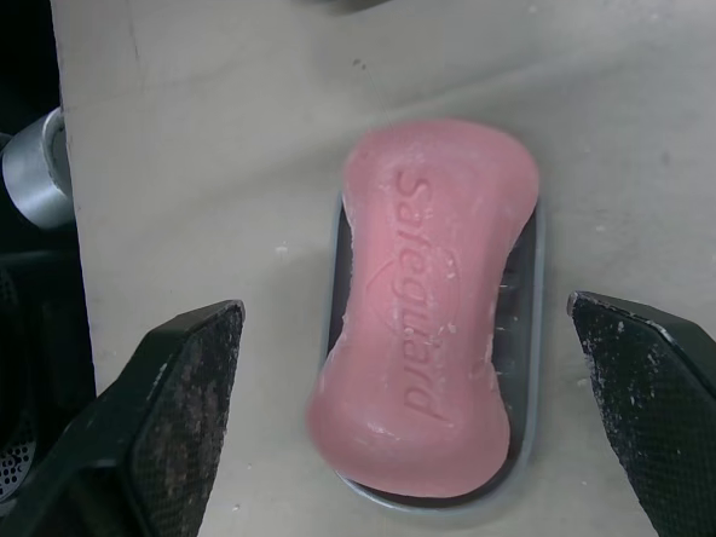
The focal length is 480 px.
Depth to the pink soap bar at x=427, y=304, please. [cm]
9.7 centimetres
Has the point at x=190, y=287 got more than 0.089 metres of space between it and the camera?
yes
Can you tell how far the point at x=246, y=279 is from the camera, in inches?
6.0 inches
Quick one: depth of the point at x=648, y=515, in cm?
7.4 centimetres
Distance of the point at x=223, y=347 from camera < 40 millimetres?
no
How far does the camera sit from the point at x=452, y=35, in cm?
14.4 centimetres
